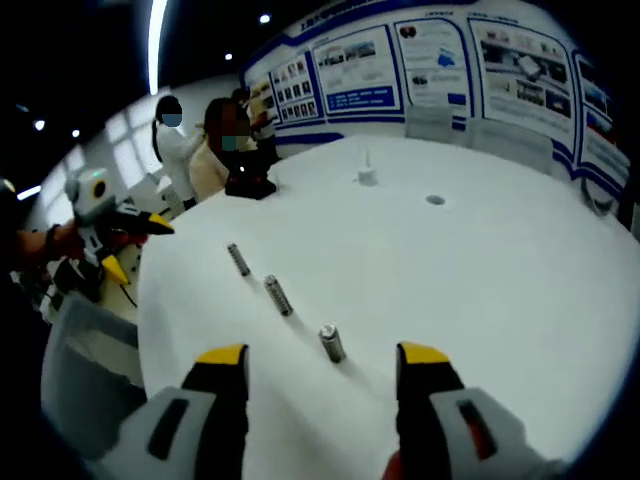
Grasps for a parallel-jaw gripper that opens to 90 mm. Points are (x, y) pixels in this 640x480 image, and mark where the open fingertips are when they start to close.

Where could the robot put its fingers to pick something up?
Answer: [[316, 332], [352, 360]]

